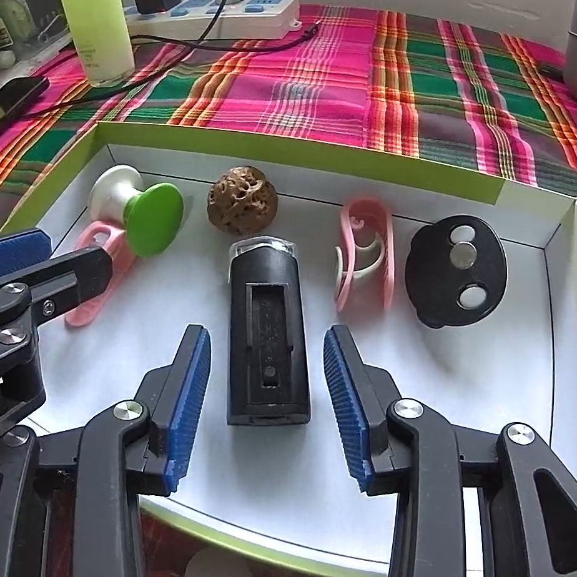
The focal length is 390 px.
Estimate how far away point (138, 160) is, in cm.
20.0
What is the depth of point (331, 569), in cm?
6.9
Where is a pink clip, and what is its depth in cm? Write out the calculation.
Pixel: (364, 220)
Endpoints: (336, 254), (393, 254)
Size in pixels = 393 - 336 = 57 px
Real size ≈ 2.2 cm
Distance = focal length · real size / size in pixels = 390 · 2.2 / 57 = 15.1 cm
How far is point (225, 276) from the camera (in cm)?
16.1
